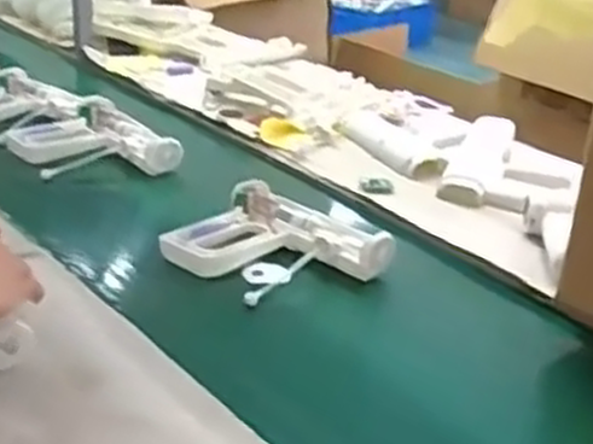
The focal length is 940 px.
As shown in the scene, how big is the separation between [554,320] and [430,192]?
299mm

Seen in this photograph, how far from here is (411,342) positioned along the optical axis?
0.979 m

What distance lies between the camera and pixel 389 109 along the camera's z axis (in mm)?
1519

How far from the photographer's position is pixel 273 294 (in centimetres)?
100.9

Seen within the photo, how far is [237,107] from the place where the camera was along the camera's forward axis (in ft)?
5.014

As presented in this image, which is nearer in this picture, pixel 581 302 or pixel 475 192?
pixel 581 302

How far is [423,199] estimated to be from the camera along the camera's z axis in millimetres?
1240

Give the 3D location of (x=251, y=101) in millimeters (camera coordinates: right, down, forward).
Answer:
(-73, -195, 1531)

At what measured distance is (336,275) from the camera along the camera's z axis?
3.433 ft

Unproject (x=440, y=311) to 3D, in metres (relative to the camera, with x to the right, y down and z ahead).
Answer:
(0.156, 0.098, 1.017)

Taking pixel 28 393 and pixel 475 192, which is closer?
pixel 28 393

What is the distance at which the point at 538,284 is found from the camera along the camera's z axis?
105.1 cm

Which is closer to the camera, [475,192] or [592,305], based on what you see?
[592,305]

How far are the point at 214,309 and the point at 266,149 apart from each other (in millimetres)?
426

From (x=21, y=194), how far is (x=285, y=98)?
0.459m

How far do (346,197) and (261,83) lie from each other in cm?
37.7

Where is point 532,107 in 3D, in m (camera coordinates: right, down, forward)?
(0.503, -0.243, 2.022)

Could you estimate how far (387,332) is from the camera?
989mm

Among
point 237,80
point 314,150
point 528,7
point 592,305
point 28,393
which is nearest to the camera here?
point 528,7

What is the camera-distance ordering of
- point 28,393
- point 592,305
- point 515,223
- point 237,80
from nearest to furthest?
point 28,393, point 592,305, point 515,223, point 237,80

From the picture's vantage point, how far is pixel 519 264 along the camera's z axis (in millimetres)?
1080

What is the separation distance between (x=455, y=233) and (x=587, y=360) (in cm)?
26.0

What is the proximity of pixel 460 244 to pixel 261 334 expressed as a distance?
304 mm
